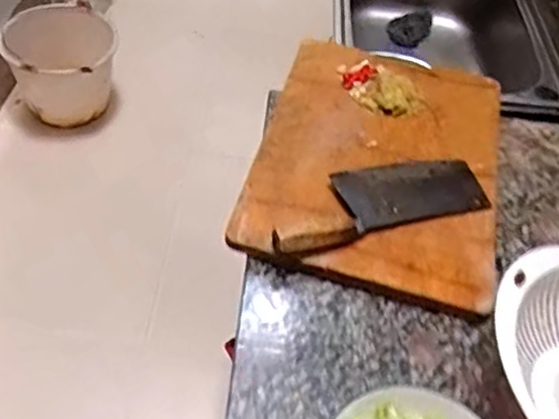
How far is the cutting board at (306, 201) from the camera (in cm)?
83.7
